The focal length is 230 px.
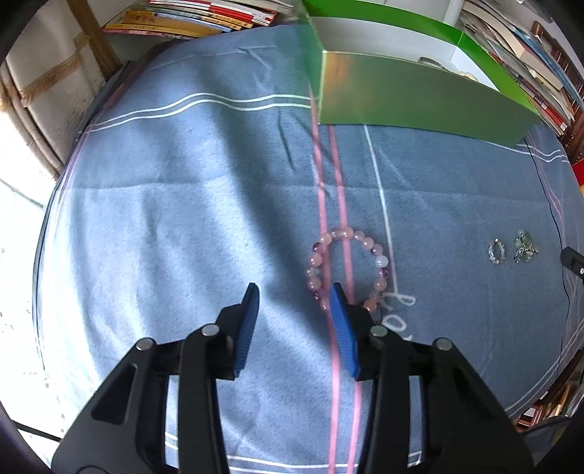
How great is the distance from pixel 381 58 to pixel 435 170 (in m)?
0.103

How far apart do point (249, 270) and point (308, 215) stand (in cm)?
5.3

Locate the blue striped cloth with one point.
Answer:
(183,219)

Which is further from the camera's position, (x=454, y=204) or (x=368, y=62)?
(x=454, y=204)

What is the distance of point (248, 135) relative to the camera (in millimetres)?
173

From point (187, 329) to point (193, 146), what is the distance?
146 mm

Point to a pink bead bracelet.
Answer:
[366, 241]

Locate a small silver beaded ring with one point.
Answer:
[497,252]

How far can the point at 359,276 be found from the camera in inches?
5.34

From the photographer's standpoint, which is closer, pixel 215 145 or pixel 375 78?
pixel 375 78

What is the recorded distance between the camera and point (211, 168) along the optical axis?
6.36 inches

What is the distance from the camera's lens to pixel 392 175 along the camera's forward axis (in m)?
0.157

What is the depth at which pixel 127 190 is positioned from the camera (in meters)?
0.164

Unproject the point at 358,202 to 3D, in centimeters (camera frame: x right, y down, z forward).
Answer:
(4.7, -2.0, 15.1)

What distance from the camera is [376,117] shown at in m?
0.162

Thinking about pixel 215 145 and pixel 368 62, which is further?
pixel 215 145

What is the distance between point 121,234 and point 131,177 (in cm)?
5.7

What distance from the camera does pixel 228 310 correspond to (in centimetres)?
8.8

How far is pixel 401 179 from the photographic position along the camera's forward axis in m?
0.156

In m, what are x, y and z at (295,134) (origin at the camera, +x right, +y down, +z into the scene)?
(0.003, -0.079, 0.171)
